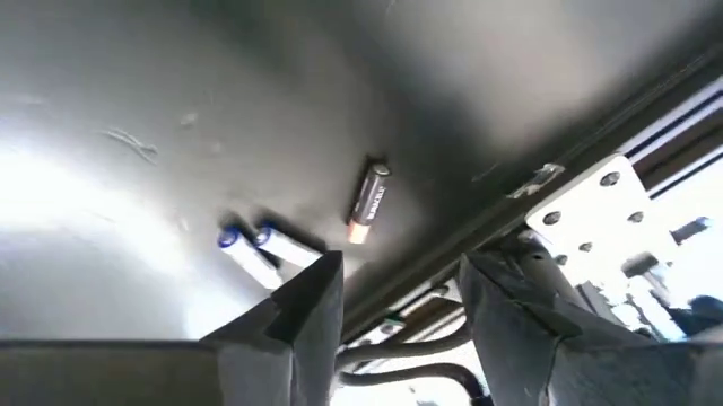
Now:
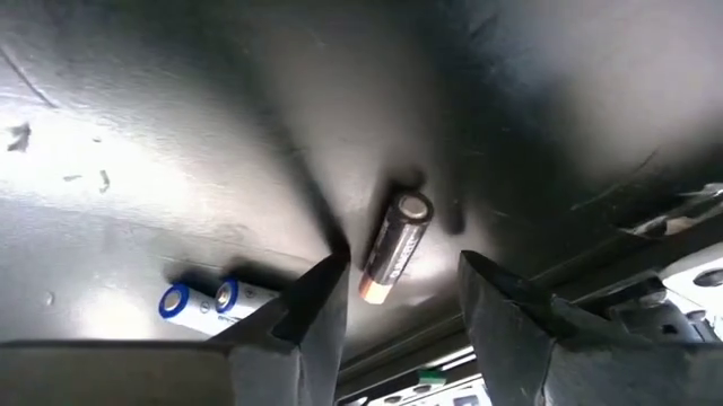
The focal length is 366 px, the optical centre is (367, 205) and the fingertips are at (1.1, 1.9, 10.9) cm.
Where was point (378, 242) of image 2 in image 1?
[360, 195]
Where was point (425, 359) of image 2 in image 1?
[388, 302]
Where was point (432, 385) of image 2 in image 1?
[393, 325]
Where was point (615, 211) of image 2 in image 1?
[499, 182]
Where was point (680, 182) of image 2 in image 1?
[531, 163]
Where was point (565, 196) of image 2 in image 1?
[467, 171]
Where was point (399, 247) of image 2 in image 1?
[372, 193]
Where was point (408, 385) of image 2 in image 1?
[376, 326]
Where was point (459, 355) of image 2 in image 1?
[412, 298]
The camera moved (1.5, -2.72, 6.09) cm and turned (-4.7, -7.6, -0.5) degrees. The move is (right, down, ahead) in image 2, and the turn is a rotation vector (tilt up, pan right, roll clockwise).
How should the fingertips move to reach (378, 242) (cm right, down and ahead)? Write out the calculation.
In image 1: (360, 195)
Lens distortion: small
Corrected for the turn = (360, 195) rotated by (4.7, 7.6, 0.5) degrees = (409, 165)
Parallax in y = 165 - 242 = -77 px
Pixels from centre = 165 - 205 = -40 px
Depth = (focal length * move down - pixels from centre * move ahead) / parallax = (366 * (-2.72) - (-40) * 6.09) / (-77) = (-995.52 - (-243.6)) / (-77) = -751.92 / (-77) = 9.8 cm
Right of the camera = (x - centre x) * depth / focal length = (378 - 367) * 9.8 / 366 = 0.3 cm
Down from the camera = (y - centre y) * depth / focal length = (242 - 205) * 9.8 / 366 = 1.0 cm
Offset = (right, down, depth) - fingertips = (0.3, 1.0, 9.8) - (1.1, 1.9, 10.9) = (-0.8, -0.9, -1.1) cm
Would the fingertips close on that exact spot? maybe
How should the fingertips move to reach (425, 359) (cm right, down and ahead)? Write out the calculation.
In image 1: (388, 302)
Lens distortion: small
Corrected for the turn = (388, 302) rotated by (4.7, 7.6, 0.5) degrees = (436, 272)
Parallax in y = 272 - 359 = -87 px
Pixels from centre = 272 - 205 = 67 px
Depth = (focal length * move down - pixels from centre * move ahead) / parallax = (366 * (-2.72) - 67 * 6.09) / (-87) = (-995.52 - 408.03) / (-87) = -1403.55 / (-87) = 16.1 cm
Right of the camera = (x - centre x) * depth / focal length = (425 - 367) * 16.1 / 366 = 2.6 cm
Down from the camera = (y - centre y) * depth / focal length = (359 - 205) * 16.1 / 366 = 6.8 cm
Offset = (right, down, depth) - fingertips = (2.6, 6.8, 16.1) - (1.1, 1.9, 10.9) = (1.5, 4.9, 5.2) cm
Would the fingertips close on that exact spot? no
